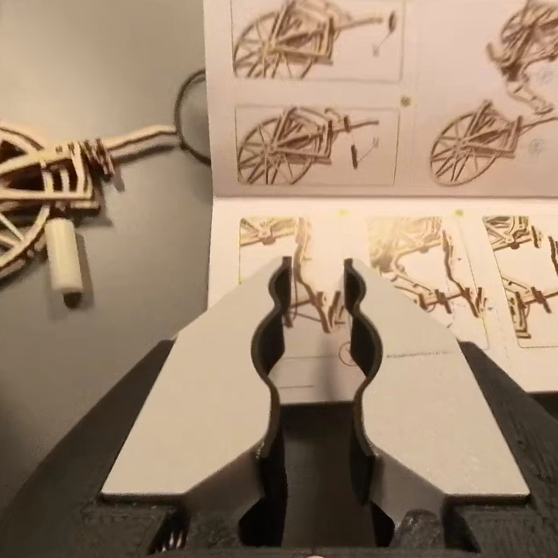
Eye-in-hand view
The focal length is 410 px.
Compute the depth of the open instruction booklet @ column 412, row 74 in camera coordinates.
~16.2 cm
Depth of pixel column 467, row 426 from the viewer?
~7.0 cm
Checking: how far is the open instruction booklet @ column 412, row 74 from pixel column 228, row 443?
~15.6 cm
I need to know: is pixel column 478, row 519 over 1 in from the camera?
Yes
